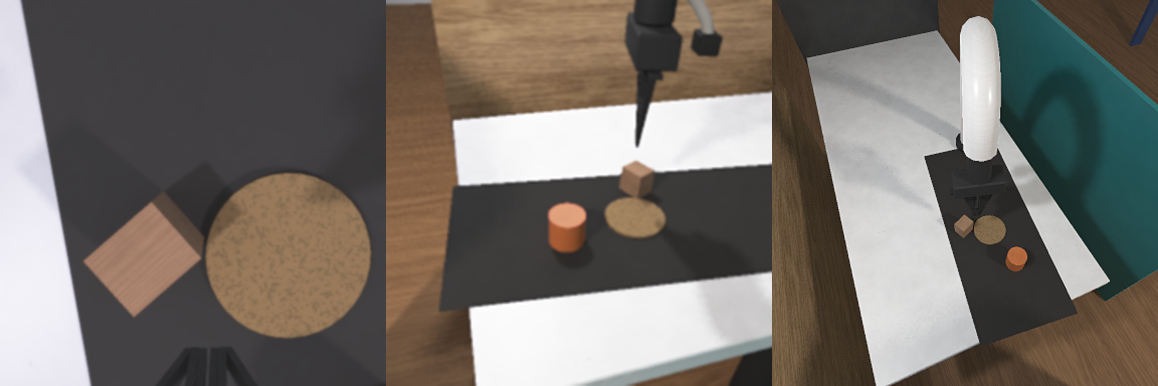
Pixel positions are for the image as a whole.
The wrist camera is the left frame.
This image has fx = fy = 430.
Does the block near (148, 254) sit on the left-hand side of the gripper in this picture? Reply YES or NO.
YES
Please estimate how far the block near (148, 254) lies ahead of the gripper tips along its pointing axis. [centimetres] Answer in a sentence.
Measured along the approach axis, the fingertips are short of the block near (148, 254) by 5.6 centimetres.
